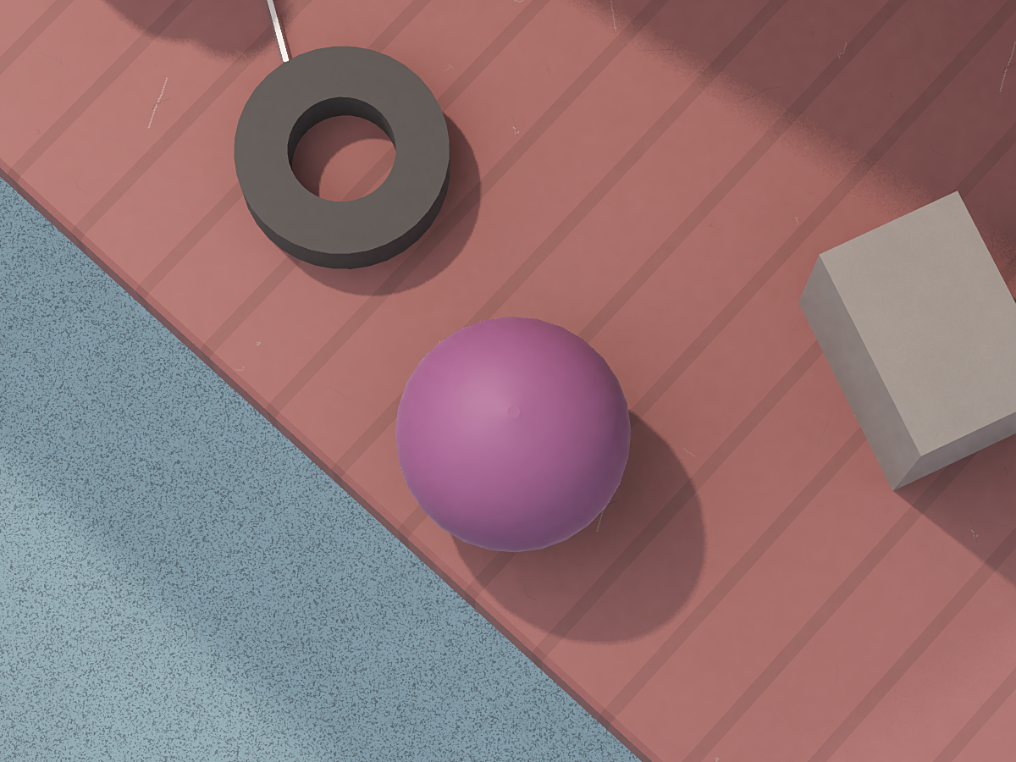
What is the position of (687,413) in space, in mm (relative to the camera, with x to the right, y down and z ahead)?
(53, 10, 864)

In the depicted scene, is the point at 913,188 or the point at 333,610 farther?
the point at 333,610

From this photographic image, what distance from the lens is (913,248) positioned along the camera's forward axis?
2.668 feet

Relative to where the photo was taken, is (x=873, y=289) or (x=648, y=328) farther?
(x=648, y=328)

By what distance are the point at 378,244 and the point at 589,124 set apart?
0.078 m

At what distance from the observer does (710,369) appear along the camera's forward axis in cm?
86.7

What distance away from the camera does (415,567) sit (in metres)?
1.732

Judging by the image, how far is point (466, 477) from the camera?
800 millimetres

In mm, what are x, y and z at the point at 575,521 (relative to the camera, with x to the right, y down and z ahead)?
(19, 39, 813)

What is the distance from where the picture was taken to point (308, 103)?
863mm

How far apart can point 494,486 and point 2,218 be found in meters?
1.029

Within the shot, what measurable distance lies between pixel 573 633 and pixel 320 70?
18.2 cm

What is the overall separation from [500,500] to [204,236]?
13.8 cm

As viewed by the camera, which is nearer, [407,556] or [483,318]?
[483,318]

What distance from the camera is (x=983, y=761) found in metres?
0.844

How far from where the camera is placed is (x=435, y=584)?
1730 millimetres

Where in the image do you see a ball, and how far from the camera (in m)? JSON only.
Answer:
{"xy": [513, 433], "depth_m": 0.795}

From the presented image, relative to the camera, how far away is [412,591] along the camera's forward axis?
172.9 cm
